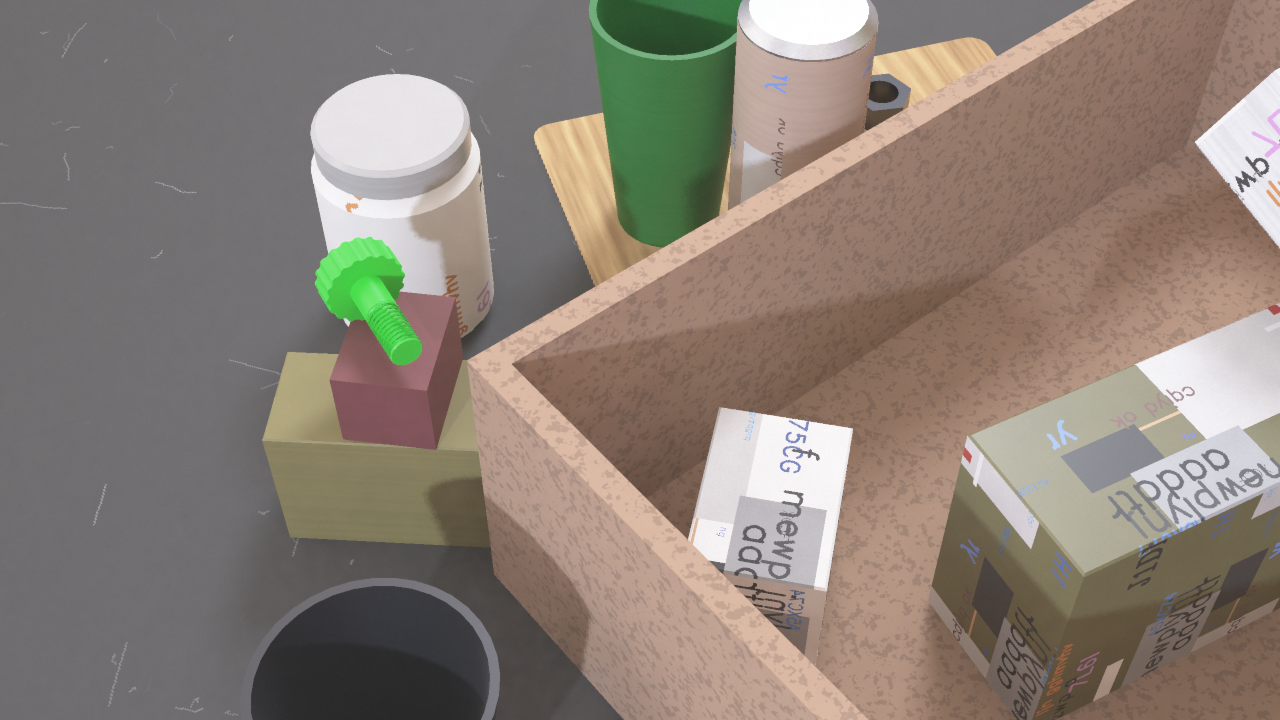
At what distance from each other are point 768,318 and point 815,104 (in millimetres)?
84

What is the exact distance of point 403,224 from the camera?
1.994 feet

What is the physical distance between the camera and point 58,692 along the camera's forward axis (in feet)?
1.849

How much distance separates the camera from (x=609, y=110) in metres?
0.659

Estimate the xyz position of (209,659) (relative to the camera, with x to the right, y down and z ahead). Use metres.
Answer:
(-0.154, 0.107, 0.572)

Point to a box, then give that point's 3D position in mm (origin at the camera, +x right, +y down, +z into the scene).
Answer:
(774, 515), at (45, 52, 532)

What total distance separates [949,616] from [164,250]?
14.87 inches

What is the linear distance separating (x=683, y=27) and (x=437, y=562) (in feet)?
0.819

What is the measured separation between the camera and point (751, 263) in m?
0.560

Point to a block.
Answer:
(393, 389)

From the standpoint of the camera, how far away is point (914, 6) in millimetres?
827

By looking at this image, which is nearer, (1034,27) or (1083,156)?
(1083,156)

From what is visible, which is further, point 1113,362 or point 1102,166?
point 1102,166

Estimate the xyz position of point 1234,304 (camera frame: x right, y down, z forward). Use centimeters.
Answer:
(25.3, -2.4, 68.0)

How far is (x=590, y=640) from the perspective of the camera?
54.1 cm

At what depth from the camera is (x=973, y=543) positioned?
1.746ft

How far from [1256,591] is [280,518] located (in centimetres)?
35.7

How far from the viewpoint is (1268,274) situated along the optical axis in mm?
692

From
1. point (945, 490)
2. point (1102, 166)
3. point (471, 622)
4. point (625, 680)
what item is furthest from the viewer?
point (1102, 166)
